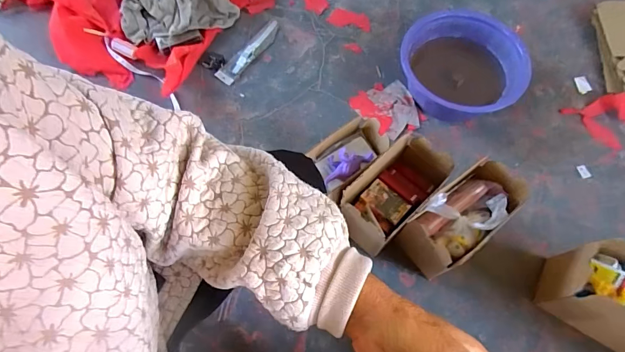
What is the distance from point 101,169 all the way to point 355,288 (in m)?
0.192

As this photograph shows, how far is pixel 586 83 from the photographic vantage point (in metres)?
0.968

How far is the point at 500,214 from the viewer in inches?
25.41

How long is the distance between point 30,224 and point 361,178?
0.542 meters

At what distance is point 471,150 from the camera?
0.884m

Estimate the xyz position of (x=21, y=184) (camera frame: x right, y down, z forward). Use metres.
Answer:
(-0.129, 0.004, 0.164)

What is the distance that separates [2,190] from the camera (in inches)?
6.27

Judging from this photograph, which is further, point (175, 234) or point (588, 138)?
point (588, 138)

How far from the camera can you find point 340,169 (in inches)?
27.66

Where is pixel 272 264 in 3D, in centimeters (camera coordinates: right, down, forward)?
(-2.9, 6.3, 26.2)

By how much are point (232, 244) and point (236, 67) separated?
0.763 meters

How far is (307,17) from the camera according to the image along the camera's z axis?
1.045 m

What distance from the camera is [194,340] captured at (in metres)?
0.711

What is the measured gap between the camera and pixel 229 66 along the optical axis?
959 mm

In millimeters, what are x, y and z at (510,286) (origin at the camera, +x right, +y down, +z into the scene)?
(412, 229, 763)

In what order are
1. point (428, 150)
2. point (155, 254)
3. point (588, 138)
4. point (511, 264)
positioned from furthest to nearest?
1. point (588, 138)
2. point (511, 264)
3. point (428, 150)
4. point (155, 254)

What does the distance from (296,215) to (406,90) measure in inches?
29.29

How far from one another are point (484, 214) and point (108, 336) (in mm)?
648

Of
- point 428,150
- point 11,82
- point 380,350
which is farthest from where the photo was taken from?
point 428,150

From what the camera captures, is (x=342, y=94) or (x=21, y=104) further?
(x=342, y=94)

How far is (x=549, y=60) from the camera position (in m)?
1.002

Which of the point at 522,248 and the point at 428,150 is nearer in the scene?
the point at 428,150

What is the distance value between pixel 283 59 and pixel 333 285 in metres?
0.816
